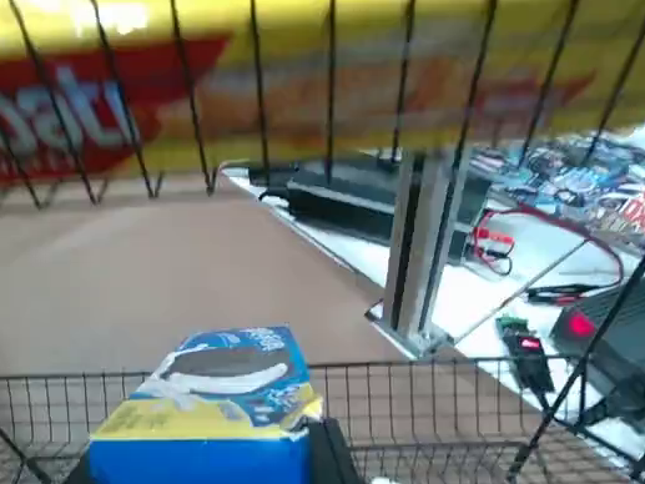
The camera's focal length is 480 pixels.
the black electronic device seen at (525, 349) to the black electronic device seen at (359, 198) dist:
10.4 in.
